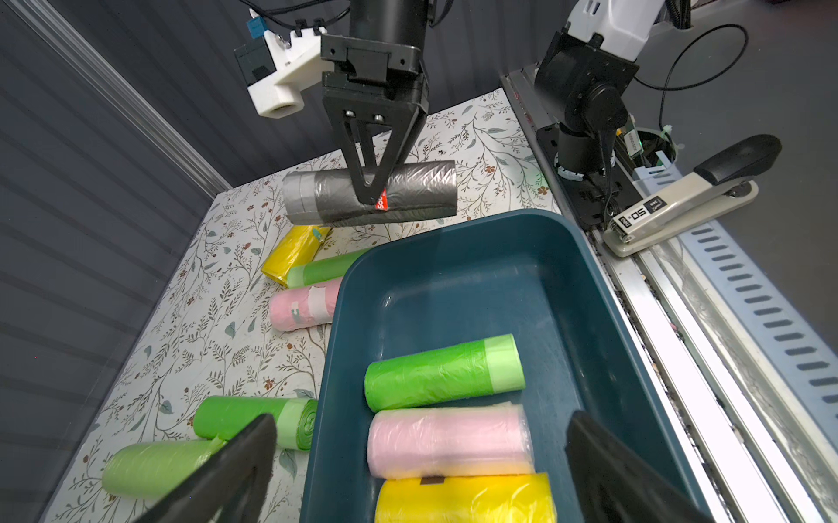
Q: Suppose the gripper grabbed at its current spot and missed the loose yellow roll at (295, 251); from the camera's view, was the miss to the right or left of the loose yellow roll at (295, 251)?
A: right
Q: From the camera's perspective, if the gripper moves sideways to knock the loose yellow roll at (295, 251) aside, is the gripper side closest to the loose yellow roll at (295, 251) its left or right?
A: left
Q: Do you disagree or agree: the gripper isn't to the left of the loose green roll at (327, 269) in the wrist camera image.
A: agree
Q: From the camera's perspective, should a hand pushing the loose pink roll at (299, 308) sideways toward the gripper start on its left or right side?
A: left
